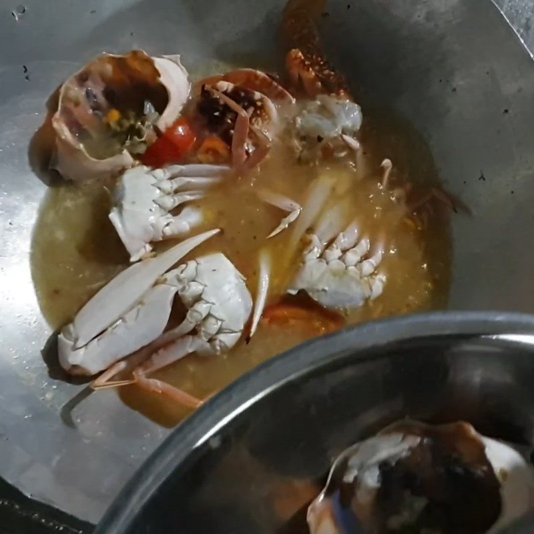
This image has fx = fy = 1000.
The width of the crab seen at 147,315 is eight centimetres.
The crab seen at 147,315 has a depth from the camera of fifty-two centimetres.
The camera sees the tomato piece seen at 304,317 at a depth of fifty-four centimetres.
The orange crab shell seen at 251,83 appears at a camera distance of fifty-six centimetres.
